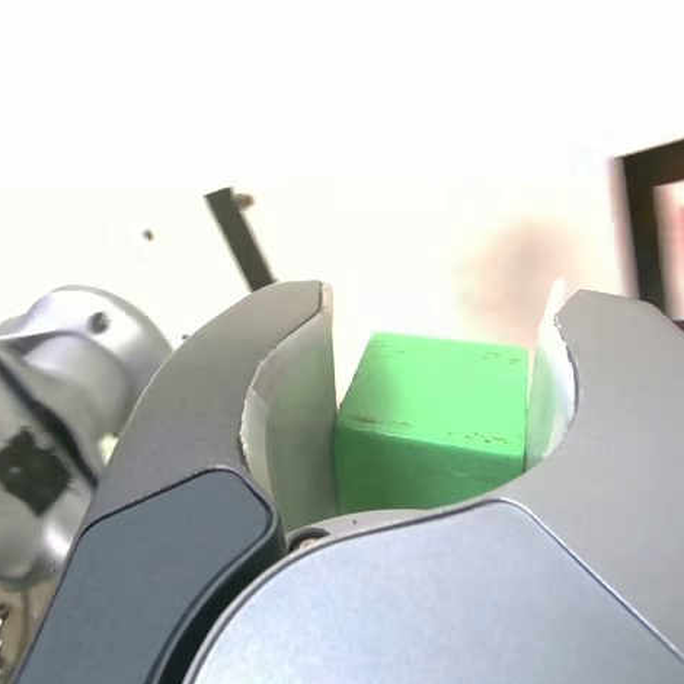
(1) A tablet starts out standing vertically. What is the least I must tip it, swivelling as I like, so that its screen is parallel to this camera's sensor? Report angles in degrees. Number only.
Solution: 56
